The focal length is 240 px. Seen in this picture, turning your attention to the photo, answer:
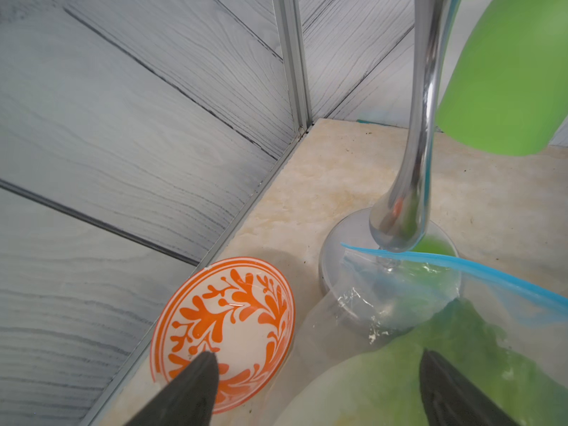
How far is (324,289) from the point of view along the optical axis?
23.2 cm

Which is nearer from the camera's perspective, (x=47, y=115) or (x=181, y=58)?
(x=47, y=115)

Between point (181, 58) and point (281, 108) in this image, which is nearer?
point (181, 58)

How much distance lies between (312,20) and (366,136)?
0.189 metres

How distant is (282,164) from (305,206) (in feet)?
0.374

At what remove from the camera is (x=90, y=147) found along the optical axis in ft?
0.785

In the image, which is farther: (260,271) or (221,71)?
(221,71)

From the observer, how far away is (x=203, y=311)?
22.6cm

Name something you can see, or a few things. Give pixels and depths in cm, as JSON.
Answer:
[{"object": "orange-patterned plate", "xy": [221, 328], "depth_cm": 22.5}]

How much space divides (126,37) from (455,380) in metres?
0.338

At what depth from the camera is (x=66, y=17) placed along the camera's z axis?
21.6cm

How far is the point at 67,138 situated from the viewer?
0.743 ft

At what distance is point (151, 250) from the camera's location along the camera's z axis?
29.4cm

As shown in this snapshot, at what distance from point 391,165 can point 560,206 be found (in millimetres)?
207

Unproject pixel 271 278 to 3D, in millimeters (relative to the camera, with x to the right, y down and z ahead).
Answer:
(-9, 55, 212)

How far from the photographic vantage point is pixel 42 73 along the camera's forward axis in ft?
0.688

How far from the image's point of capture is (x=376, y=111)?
1.385 feet

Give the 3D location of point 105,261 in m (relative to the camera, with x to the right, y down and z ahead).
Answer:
(-0.175, 0.046, 0.257)
